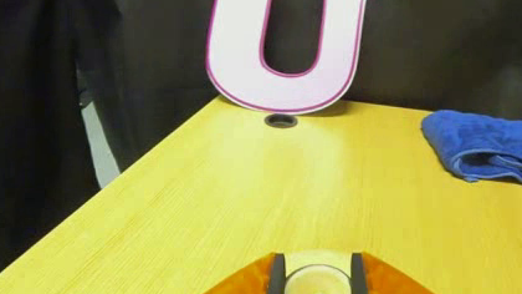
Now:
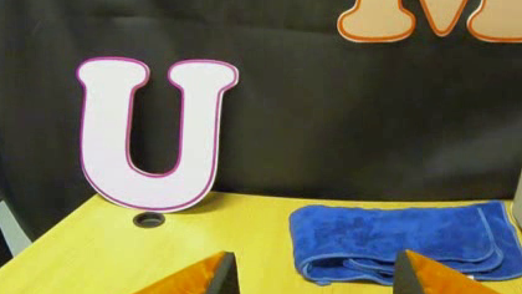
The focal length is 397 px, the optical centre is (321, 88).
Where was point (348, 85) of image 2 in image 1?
[485, 1]
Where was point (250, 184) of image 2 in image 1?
[378, 92]
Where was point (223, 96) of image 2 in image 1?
[366, 0]
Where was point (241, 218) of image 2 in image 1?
[374, 122]
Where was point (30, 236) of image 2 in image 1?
[132, 149]
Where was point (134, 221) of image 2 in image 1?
[265, 122]
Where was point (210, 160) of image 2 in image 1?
[350, 60]
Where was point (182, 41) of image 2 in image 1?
out of view
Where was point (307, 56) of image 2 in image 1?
out of view
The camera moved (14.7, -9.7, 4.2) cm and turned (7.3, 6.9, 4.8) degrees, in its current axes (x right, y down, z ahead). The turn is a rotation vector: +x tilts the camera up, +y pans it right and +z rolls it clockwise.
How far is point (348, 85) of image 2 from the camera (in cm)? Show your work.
Same point in image 1: (485, 1)
Lens distortion: too large to triangulate
Depth ≈ 60.5 cm
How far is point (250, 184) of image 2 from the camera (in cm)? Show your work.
Same point in image 1: (378, 92)
Lens distortion: too large to triangulate
Depth ≈ 66.9 cm
